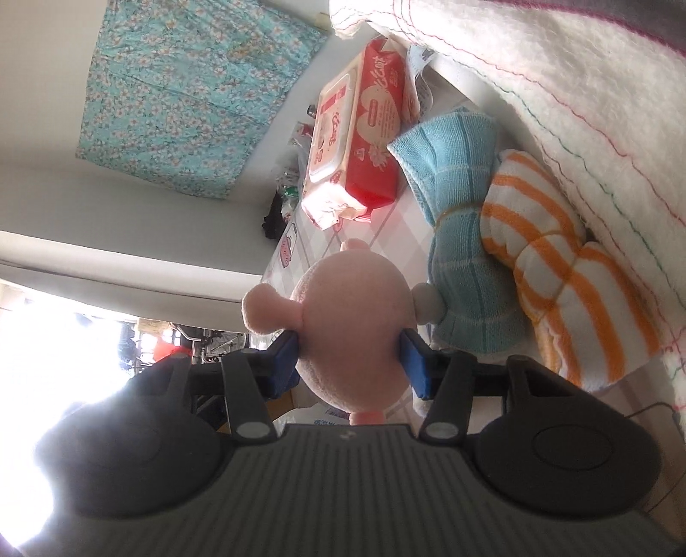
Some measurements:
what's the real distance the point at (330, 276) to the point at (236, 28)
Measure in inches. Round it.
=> 65 in
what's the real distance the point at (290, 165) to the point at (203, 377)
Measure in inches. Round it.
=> 76 in
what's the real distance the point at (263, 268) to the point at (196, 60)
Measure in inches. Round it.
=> 48 in
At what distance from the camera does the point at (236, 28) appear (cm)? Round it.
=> 120 cm
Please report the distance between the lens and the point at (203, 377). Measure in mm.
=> 80 mm
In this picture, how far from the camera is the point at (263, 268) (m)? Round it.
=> 1.79 m
